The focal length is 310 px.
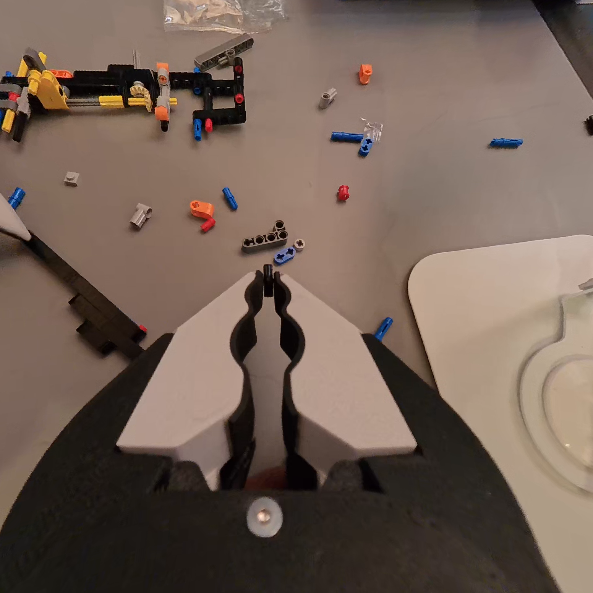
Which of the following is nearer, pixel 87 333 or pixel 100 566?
pixel 100 566

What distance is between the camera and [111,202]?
0.654 feet

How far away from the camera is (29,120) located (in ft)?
0.686

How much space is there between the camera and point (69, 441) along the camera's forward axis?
0.193 ft

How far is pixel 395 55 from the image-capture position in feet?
0.944

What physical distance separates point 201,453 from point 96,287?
0.161 m

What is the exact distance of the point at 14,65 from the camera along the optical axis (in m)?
0.223

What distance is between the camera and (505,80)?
296mm

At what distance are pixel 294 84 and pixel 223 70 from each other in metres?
0.059

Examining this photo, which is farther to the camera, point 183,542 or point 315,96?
point 315,96

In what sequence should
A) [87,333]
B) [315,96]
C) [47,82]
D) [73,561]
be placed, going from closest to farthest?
1. [73,561]
2. [87,333]
3. [47,82]
4. [315,96]

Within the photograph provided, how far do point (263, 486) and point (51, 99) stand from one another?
0.287 metres

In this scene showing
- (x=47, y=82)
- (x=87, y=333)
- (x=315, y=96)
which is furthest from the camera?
(x=315, y=96)

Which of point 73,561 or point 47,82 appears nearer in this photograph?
point 73,561

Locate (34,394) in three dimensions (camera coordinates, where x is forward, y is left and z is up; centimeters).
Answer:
(15.5, 14.5, -5.4)

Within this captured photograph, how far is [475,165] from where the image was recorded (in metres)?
0.258

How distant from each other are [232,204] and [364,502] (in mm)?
193

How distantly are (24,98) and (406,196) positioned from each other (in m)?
0.282

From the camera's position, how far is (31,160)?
0.200 meters

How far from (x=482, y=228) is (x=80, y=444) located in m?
0.265

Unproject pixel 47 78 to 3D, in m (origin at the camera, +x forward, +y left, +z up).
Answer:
(0.192, 0.165, 0.144)

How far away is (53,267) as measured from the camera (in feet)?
0.565

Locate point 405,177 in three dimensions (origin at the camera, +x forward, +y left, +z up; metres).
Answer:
(0.244, -0.080, 0.089)
